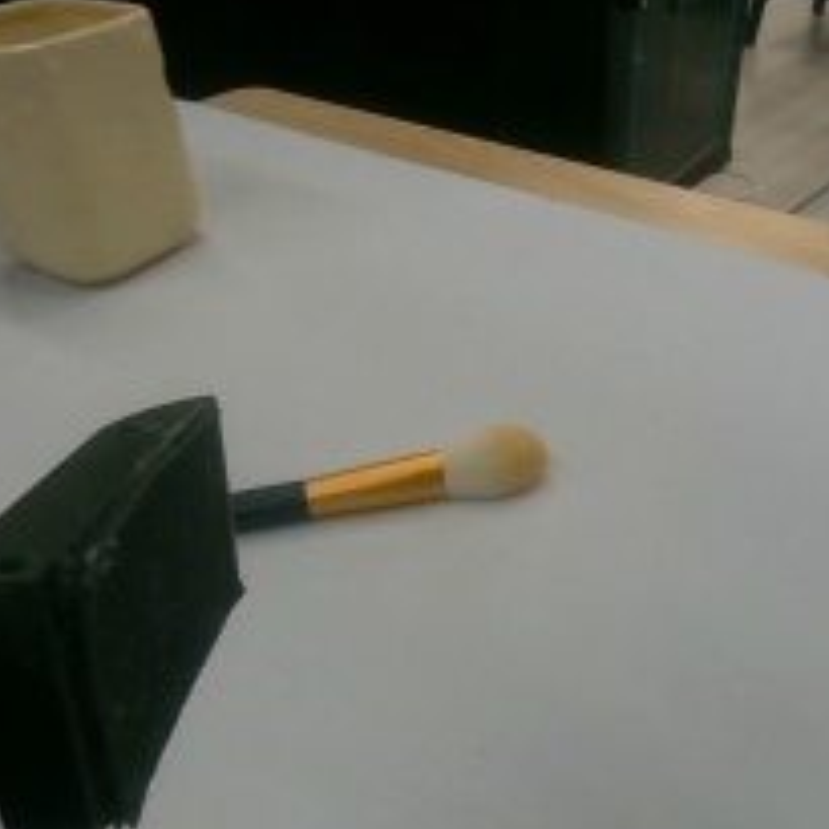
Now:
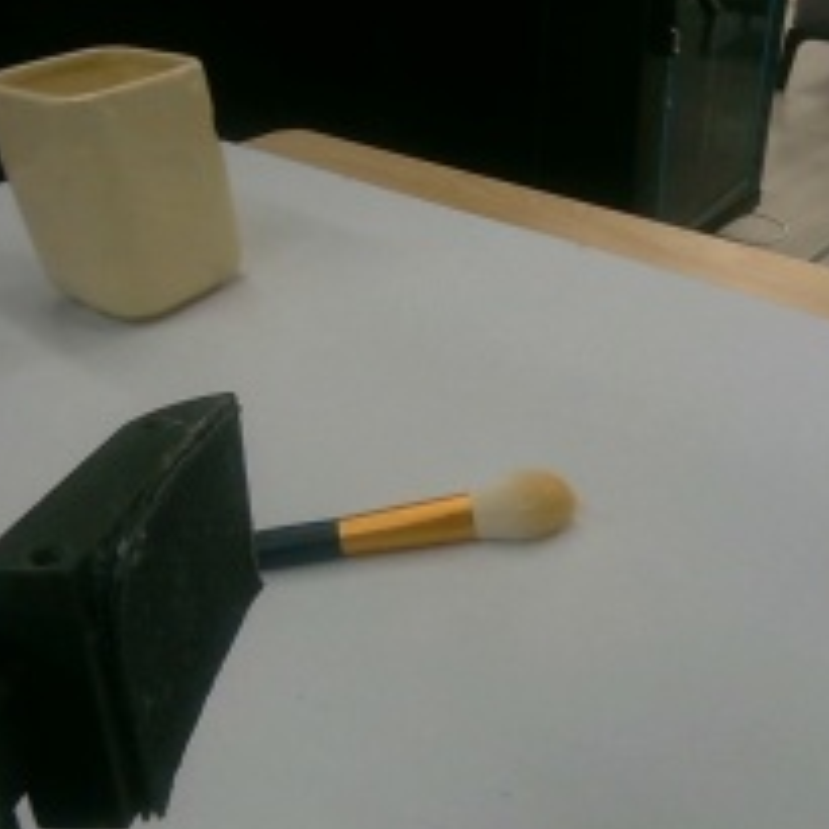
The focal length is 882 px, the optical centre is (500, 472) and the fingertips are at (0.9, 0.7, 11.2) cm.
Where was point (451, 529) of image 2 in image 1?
[422, 488]
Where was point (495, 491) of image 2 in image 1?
[466, 448]
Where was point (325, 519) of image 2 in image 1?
[289, 482]
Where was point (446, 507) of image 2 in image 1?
[416, 466]
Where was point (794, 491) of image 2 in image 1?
[774, 444]
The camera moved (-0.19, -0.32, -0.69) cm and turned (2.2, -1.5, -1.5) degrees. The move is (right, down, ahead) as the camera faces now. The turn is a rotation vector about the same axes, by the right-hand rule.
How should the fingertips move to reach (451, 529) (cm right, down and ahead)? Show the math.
Match in image 1: (422, 488)
Lens distortion: small
Corrected for the turn = (422, 488) rotated by (-2.2, 1.5, 1.5) degrees = (444, 520)
Parallax in y = 520 - 529 = -9 px, too small to triangulate
Estimated depth ~ 29.9 cm
Right of the camera = (x - centre x) * depth / focal length = (451 - 500) * 29.9 / 882 = -1.7 cm
Down from the camera = (y - centre y) * depth / focal length = (529 - 472) * 29.9 / 882 = 1.9 cm
From the fingertips = (right, down, depth) - fingertips = (-1.7, 1.9, 29.9) - (0.9, 0.7, 11.2) = (-2.6, 1.2, 18.7) cm
Would closing now pinch that exact spot? no
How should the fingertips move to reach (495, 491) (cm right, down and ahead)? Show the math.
Match in image 1: (466, 448)
Lens distortion: small, but the point shifts too little to triangulate reliably
Estimated depth ~ 30.0 cm
Right of the camera = (x - centre x) * depth / focal length = (495 - 500) * 30.0 / 882 = -0.2 cm
Down from the camera = (y - centre y) * depth / focal length = (491 - 472) * 30.0 / 882 = 0.6 cm
From the fingertips = (right, down, depth) - fingertips = (-0.2, 0.6, 30.0) - (0.9, 0.7, 11.2) = (-1.1, -0.1, 18.8) cm
Would closing now pinch that exact spot? no
